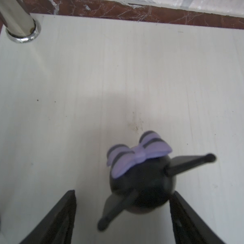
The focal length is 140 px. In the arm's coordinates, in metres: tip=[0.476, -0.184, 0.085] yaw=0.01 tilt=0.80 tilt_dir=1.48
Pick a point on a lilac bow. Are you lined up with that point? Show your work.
Lilac bow: at (139, 154)
Spot straight below the gripper: (124, 198)
Offset right in the picture: about 0.002 m
Offset up in the picture: about 0.023 m
Picture right, in the arm's axes = (cos(yaw), sin(yaw)) = (cos(0.01), sin(0.01)) = (1.000, 0.010)
Picture up, in the arm's axes = (-sin(yaw), cos(yaw)) = (-0.010, 1.000)
Move = offset right * picture right + offset up * picture up = 0.002 * (1.000, 0.010) + 0.023 * (-0.010, 1.000) = (0.002, 0.023) m
Goal = tip + move = (0.476, -0.184) + (0.002, 0.023) = (0.478, -0.161) m
Distance to move = sqrt(0.002^2 + 0.023^2) = 0.023 m
Lined up (within 0.02 m)? 0.023 >= 0.02, so no
